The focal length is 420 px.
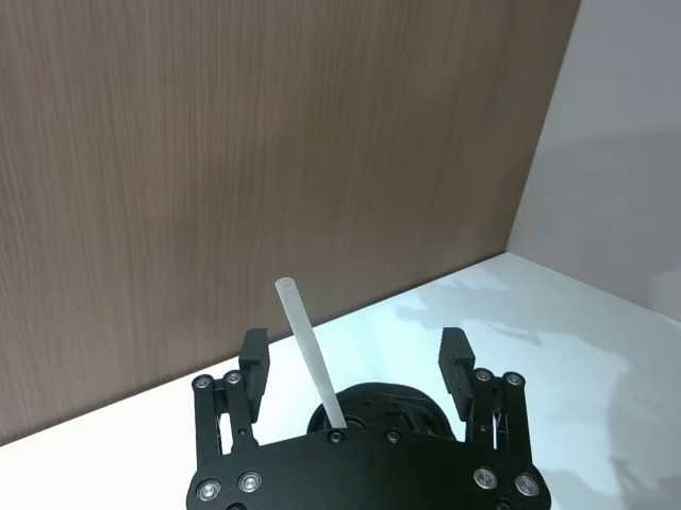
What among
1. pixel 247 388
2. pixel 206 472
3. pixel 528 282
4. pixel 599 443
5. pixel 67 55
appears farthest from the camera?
pixel 528 282

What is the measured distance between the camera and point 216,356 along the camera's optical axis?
1.378 feet

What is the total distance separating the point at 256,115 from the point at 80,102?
0.422 feet

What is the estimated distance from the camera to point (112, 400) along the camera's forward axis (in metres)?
0.358

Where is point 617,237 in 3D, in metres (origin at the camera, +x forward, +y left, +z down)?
(0.671, -0.450, -0.032)

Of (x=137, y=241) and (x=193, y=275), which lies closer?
(x=137, y=241)

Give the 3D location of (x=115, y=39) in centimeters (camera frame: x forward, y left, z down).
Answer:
(25.8, 14.0, -13.6)

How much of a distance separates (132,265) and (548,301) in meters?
0.586

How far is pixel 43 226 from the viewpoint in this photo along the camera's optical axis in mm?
272

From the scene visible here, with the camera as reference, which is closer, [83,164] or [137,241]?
[83,164]

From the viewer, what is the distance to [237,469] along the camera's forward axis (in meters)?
0.123

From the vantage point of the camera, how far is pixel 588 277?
28.23 inches

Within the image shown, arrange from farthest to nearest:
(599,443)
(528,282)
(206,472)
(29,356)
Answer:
1. (528,282)
2. (599,443)
3. (29,356)
4. (206,472)

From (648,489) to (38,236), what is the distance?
51.0cm

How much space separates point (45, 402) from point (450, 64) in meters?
0.516

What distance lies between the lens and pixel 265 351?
0.562 ft

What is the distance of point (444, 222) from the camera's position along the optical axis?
61.3cm

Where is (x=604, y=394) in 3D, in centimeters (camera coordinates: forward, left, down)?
(45.5, -29.1, 15.1)

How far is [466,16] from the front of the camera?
47.0 cm

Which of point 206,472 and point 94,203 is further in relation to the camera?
point 94,203

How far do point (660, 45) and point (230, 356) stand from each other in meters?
0.703

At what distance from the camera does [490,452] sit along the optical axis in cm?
12.8

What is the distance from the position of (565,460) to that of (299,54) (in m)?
0.419
